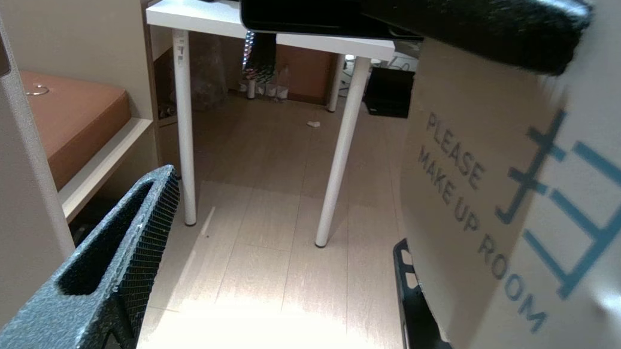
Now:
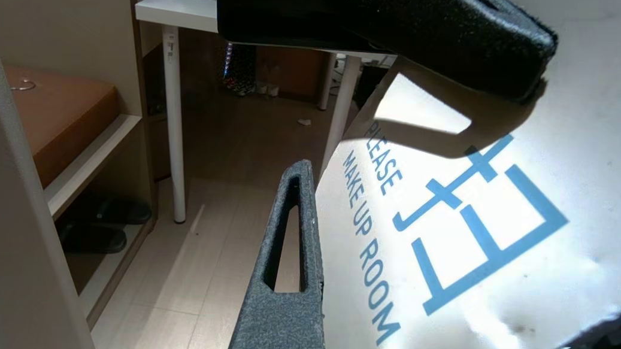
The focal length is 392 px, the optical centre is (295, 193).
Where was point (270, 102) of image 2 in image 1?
[280, 105]
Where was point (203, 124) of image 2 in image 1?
[212, 127]
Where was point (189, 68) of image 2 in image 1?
[199, 72]
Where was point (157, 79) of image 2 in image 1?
[168, 82]
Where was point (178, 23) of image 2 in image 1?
[188, 26]
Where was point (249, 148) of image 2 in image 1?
[258, 151]
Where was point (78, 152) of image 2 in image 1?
[91, 156]
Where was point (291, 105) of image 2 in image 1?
[300, 107]
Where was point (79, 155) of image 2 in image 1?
[91, 158]
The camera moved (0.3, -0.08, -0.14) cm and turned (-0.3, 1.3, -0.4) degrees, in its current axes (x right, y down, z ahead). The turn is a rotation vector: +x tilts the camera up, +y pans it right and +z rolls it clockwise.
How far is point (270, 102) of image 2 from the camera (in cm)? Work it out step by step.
In image 1: (280, 105)
Lens distortion: small
Corrected for the turn = (280, 105) rotated by (0.3, -1.3, 0.4) degrees = (272, 103)
Disparity in x = 272 - 270 = 2 px, too small to triangulate
Estimated depth ~ 226.5 cm
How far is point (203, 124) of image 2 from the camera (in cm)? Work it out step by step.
In image 1: (212, 127)
Lens distortion: small
Corrected for the turn = (212, 127) rotated by (0.3, -1.3, 0.4) degrees = (203, 124)
Disparity in x = 203 - 203 = 0 px, too small to triangulate
Estimated depth ~ 193.1 cm
